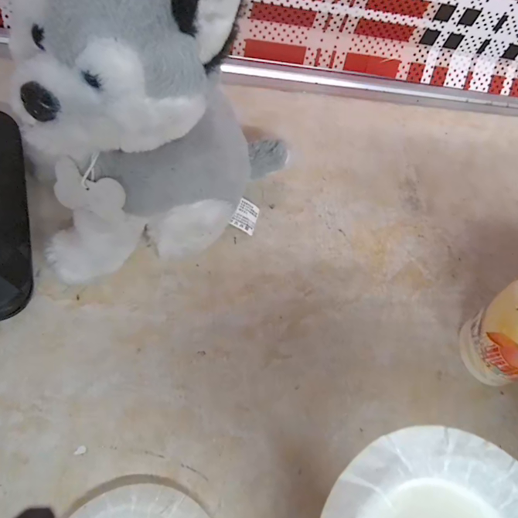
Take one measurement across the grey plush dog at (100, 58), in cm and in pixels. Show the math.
Physical span: about 11.9 cm
Edge pixels: (12, 78), (239, 29)
Apparent span = sqrt((239 - 12)^2 + (78 - 29)^2) = 232 px
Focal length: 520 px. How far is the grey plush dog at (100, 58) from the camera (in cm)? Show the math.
Distance from the camera = focal length * physical span / apparent span = 520 * 11.9 / 232 = 26.7 cm
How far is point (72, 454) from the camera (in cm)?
34.5
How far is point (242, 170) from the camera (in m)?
0.41
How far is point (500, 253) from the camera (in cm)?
52.3
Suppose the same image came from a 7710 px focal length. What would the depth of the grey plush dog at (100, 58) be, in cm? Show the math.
Distance from the camera = focal length * physical span / apparent span = 7710 * 11.9 / 232 = 395.5 cm
